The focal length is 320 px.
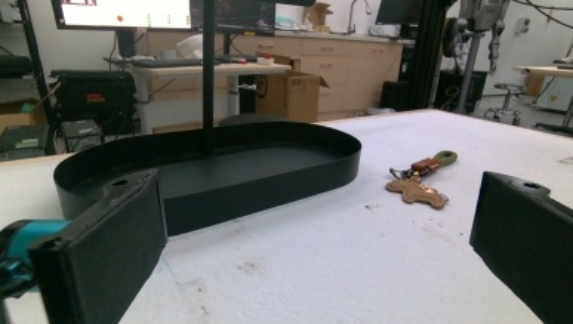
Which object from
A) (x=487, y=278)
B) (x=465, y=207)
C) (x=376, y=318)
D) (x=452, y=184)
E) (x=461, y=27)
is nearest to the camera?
(x=376, y=318)

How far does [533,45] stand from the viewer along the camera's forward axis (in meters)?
4.00

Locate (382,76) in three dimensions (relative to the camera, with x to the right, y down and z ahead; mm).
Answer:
(1030, -919, 3441)

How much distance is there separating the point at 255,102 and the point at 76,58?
145.6cm

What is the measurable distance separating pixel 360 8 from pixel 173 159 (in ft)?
11.36

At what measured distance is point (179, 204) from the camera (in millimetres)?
219

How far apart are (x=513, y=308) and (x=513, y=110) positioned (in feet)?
14.81

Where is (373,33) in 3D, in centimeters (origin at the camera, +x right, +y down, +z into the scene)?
(93.2, -137.4, 342.6)

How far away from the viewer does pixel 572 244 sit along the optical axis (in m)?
0.06

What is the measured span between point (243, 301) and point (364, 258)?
0.283 feet

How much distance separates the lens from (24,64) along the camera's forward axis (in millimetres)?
2251

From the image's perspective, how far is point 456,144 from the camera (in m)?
0.48

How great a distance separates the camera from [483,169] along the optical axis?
0.38 meters

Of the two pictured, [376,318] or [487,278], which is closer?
[376,318]

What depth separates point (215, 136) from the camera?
1.259 feet

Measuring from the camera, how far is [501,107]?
3940mm

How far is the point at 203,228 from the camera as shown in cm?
23.7

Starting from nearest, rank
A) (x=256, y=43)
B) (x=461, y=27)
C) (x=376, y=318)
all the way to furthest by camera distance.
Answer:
(x=376, y=318) < (x=256, y=43) < (x=461, y=27)

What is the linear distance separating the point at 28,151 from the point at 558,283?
1.54 m

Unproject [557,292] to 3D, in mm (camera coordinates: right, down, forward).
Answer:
(56, 27, 66)

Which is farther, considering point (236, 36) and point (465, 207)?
point (236, 36)

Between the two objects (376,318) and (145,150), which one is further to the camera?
(145,150)
